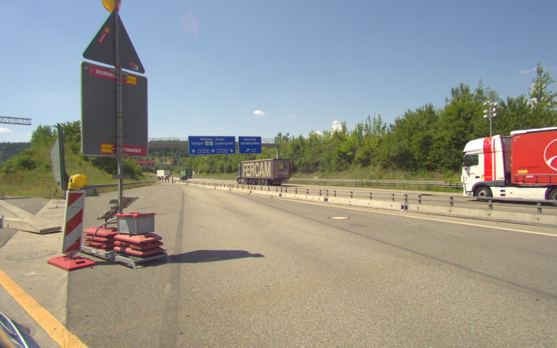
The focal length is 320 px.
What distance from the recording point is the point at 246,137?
65415mm

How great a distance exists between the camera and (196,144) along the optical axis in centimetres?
6118

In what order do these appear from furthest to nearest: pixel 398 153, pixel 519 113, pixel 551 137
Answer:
pixel 398 153 → pixel 519 113 → pixel 551 137

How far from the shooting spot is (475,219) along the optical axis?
11138 mm

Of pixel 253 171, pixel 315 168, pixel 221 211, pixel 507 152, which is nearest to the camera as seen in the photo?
pixel 221 211

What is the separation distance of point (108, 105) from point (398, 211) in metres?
11.9

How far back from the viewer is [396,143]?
42.4 m

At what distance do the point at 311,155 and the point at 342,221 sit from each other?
53.6 m

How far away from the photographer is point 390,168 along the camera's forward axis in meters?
44.4

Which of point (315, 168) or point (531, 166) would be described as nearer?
point (531, 166)

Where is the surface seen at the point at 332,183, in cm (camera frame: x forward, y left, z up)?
(4745, -783, -131)

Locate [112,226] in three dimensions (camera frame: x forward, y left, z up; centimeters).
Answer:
(944, 490, -152)

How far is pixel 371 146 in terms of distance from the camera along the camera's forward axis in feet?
165

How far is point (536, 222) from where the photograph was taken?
10216mm

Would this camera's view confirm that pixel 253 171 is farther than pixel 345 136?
No

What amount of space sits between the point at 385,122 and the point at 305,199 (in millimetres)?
35685

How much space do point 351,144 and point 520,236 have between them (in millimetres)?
48849

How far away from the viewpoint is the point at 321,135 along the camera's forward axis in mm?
63722

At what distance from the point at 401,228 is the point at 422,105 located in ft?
126

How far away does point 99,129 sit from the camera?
19.1 ft

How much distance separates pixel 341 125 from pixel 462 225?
52.6m

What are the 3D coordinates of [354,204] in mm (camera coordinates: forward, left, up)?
(17805, -4181, -1632)

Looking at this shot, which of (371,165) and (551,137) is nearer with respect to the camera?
(551,137)
